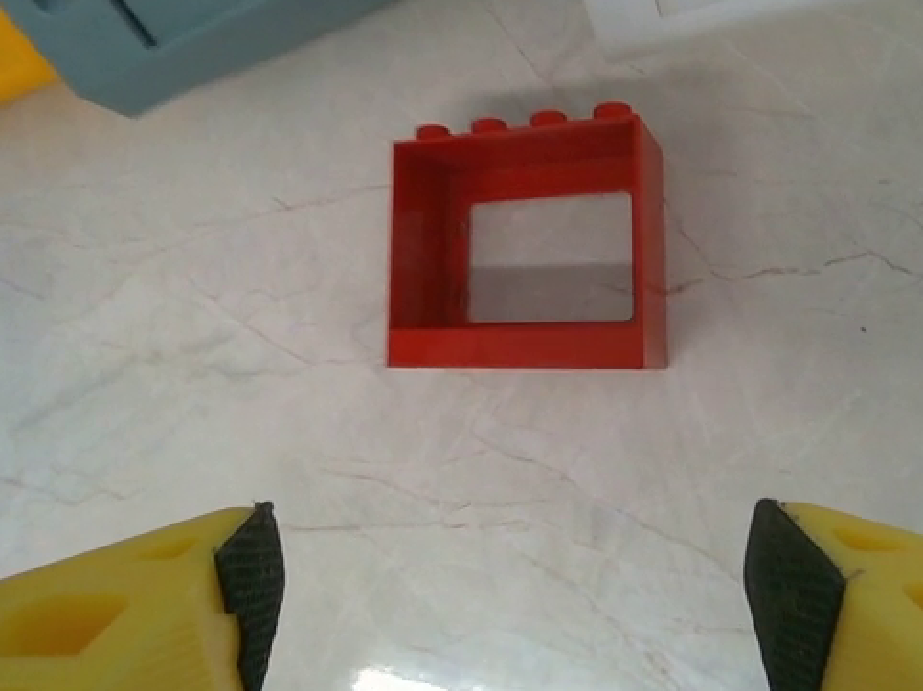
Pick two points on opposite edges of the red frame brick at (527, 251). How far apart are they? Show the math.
Real size: about 5.9 cm
Edges: (527, 123), (527, 368)
Size in pixels = 368 - 123 = 245 px
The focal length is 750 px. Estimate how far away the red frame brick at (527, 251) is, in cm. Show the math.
Depth = focal length * real size / size in pixels = 750 * 5.9 / 245 = 18.1 cm
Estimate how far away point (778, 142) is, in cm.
18.8
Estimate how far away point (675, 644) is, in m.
0.181
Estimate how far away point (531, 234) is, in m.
0.208
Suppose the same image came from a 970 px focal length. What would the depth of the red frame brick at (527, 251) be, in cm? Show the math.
Depth = focal length * real size / size in pixels = 970 * 5.9 / 245 = 23.4 cm
